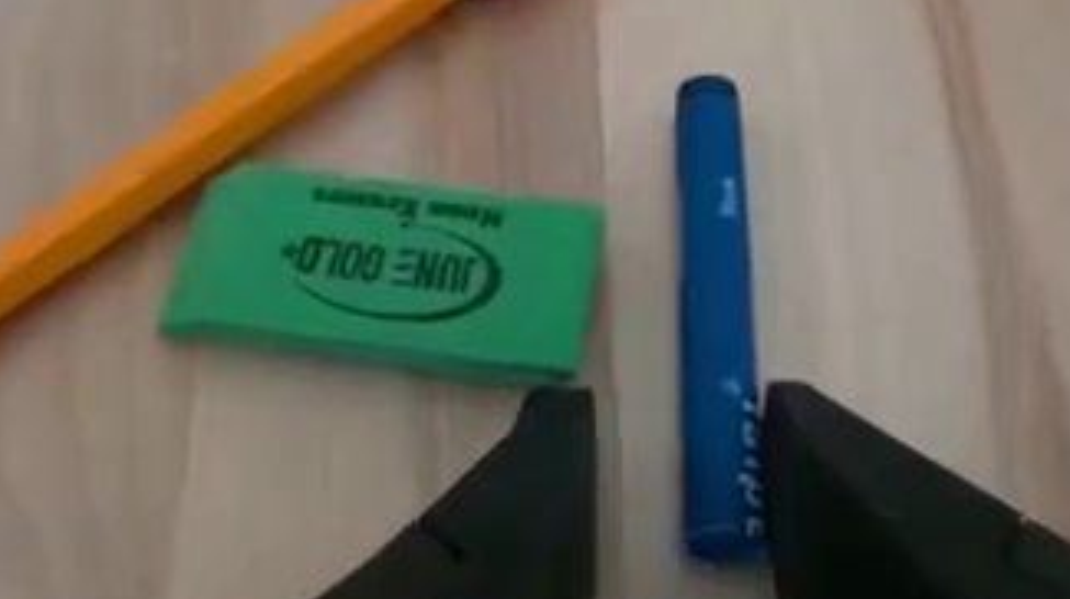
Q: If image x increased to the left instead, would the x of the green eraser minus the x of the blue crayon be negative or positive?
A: Positive.
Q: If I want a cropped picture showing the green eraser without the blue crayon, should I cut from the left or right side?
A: Right.
